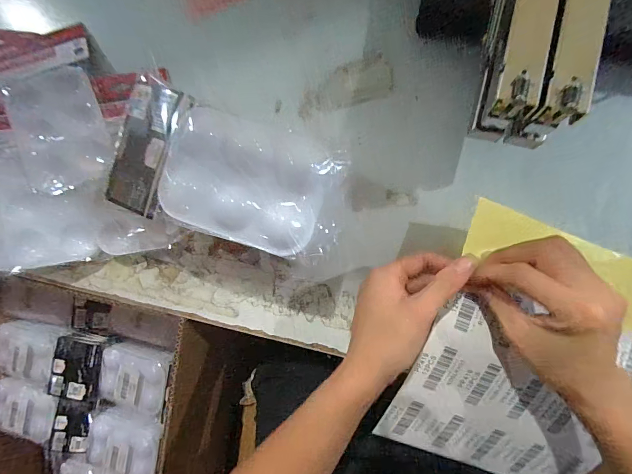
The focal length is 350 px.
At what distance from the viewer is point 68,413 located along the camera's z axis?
57.6 centimetres

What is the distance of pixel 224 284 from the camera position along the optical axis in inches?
14.11

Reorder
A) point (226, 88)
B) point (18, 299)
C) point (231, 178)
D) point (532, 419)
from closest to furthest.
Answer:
point (231, 178) → point (532, 419) → point (226, 88) → point (18, 299)

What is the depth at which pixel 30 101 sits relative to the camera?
347 mm

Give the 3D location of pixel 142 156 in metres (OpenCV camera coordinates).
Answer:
(-0.136, -0.063, 0.271)

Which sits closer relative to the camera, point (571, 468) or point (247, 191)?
point (247, 191)

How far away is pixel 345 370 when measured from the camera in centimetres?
25.1

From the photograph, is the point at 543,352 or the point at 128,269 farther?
the point at 128,269

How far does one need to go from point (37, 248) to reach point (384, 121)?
0.37 m

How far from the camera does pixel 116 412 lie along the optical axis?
55.3cm

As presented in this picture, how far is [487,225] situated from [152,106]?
0.28 m

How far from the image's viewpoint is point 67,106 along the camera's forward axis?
1.139 ft

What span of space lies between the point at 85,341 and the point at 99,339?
20 millimetres

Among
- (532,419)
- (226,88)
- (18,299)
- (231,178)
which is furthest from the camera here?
(18,299)

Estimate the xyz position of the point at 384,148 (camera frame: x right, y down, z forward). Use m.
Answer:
(0.068, -0.088, 0.343)

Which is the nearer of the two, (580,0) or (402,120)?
(580,0)

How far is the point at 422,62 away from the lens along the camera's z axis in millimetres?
334

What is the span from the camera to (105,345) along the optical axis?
1.869 feet

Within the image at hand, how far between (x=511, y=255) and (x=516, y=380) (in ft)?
0.38

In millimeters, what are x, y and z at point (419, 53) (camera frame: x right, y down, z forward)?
(100, -177, 333)

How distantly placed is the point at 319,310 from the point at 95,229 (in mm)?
244

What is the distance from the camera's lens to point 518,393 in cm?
29.3

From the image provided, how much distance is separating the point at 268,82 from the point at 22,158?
0.26m
